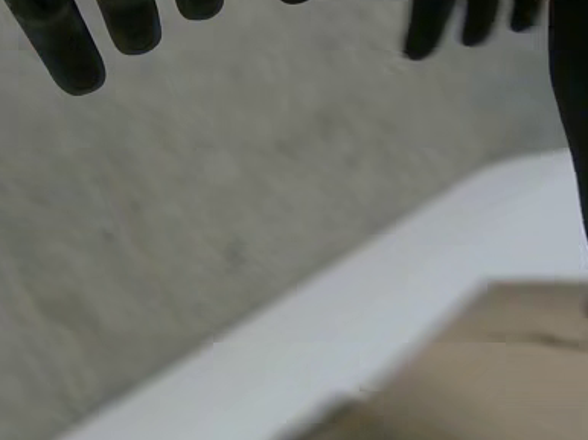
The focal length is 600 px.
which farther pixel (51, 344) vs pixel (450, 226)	pixel (450, 226)
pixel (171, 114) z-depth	62.2 centimetres
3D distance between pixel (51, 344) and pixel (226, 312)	18.0 centimetres
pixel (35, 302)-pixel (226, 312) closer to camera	pixel (35, 302)
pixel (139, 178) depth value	61.4 centimetres
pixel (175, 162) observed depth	63.5 centimetres
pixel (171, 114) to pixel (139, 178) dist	7.4 centimetres
